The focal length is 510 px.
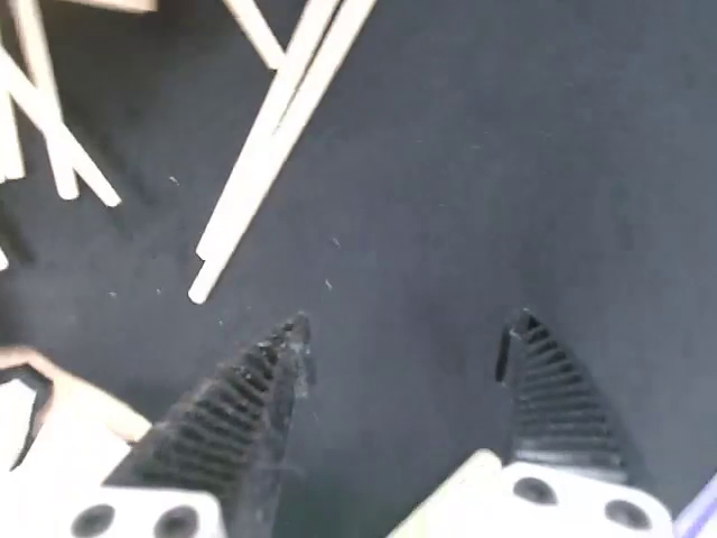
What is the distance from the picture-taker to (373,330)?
231 millimetres

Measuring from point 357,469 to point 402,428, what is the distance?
0.029m

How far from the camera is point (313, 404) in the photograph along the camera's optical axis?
0.234 m

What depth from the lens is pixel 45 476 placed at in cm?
21.1

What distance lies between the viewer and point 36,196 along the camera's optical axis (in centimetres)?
18.5

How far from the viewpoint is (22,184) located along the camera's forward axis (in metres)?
0.183

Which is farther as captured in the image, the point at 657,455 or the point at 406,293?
the point at 657,455

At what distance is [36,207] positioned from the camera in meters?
0.186

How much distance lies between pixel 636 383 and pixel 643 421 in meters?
0.026

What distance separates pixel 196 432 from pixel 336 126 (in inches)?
5.61

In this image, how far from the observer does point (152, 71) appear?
0.184 m

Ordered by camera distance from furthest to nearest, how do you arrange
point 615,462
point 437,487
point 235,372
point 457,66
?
point 437,487 > point 457,66 > point 235,372 > point 615,462

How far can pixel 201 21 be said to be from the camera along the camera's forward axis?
18.3 centimetres

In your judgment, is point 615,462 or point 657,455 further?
point 657,455

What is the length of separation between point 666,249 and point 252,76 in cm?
21.5

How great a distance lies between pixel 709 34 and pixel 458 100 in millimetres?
127

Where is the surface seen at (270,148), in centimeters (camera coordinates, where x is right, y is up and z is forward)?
(-3.2, 4.4, 20.0)

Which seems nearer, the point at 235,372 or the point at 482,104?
the point at 235,372

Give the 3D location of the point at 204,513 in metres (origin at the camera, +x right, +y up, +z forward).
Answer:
(-0.021, -0.036, 0.073)

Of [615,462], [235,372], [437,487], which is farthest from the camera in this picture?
[437,487]

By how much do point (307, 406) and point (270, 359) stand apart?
5.04 inches

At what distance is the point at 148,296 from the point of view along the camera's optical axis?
0.668 ft

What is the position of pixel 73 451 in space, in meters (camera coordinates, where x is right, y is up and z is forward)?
(-0.116, -0.079, 0.212)
